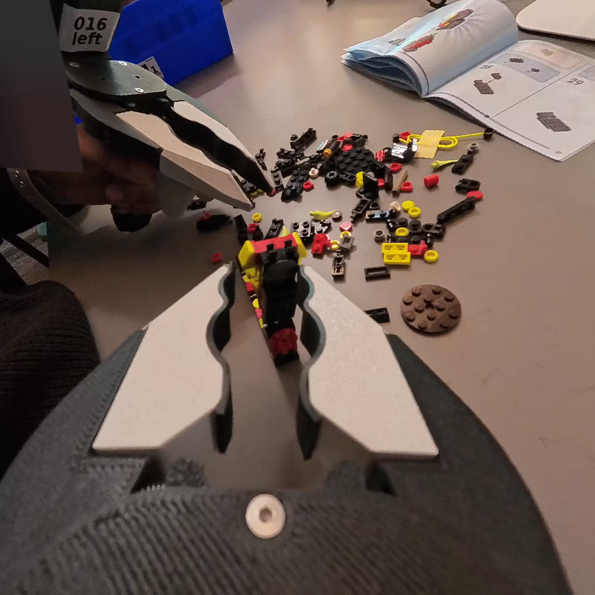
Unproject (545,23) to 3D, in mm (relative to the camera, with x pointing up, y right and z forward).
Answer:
(250, 223, 313)

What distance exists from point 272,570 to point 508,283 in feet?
0.664

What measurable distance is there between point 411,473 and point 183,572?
0.137 ft

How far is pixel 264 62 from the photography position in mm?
434

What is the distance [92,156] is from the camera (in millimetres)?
220

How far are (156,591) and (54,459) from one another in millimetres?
33

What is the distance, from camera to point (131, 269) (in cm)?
28.0

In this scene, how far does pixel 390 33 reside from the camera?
38.2cm

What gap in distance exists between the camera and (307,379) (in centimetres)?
7.9

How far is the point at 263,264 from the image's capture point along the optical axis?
0.442 feet

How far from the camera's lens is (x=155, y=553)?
1.74 inches

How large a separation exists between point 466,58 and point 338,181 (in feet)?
0.552

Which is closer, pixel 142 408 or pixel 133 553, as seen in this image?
pixel 133 553

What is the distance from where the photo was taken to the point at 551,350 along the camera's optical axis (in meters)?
0.175

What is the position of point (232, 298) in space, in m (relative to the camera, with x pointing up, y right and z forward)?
(0.000, -0.026, 0.123)

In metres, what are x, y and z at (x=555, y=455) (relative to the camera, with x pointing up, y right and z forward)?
(-0.069, 0.111, 0.153)

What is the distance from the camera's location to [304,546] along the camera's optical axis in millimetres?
47

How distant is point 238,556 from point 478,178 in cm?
27.0

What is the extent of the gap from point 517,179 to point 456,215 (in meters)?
0.050
